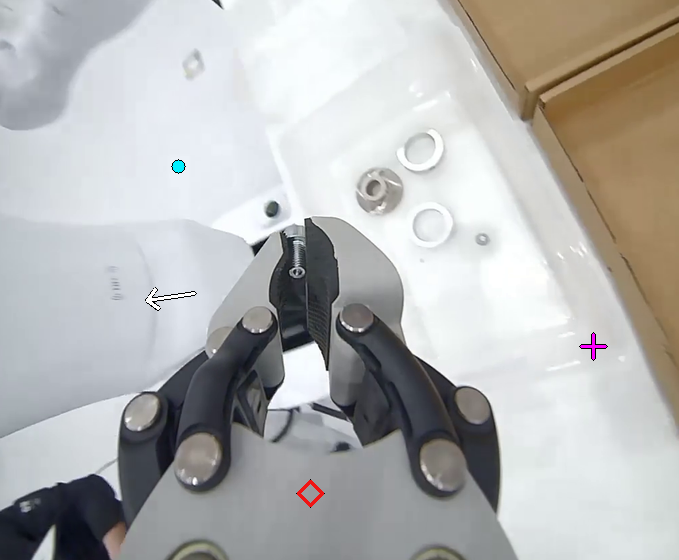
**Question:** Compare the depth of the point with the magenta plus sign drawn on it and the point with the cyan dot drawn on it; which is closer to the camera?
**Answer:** the point with the magenta plus sign drawn on it

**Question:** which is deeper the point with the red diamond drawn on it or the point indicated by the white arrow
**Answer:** the point indicated by the white arrow

